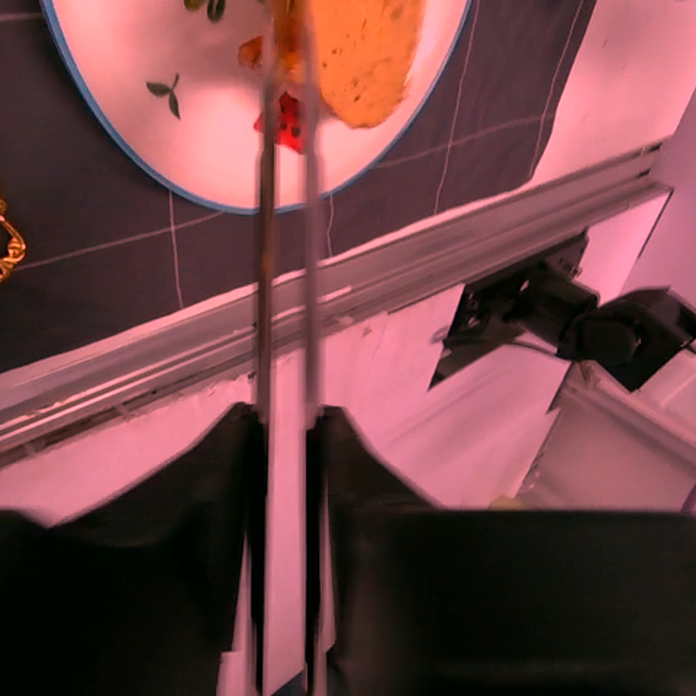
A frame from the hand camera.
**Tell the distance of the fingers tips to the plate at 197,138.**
Roughly 0.144 m.

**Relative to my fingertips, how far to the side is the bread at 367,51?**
Estimate: 0.027 m to the right.

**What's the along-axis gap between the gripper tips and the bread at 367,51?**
0.154 m in the pointing direction.

